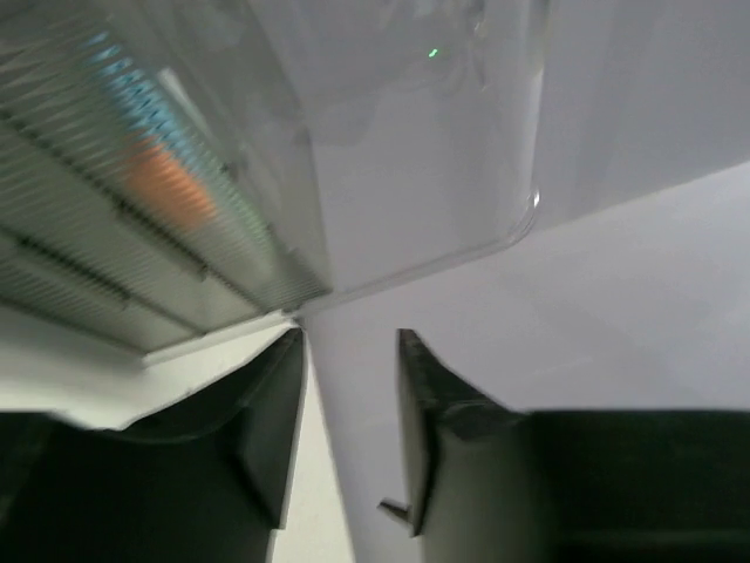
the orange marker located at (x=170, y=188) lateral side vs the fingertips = Left
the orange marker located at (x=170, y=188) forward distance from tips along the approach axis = 78 millimeters
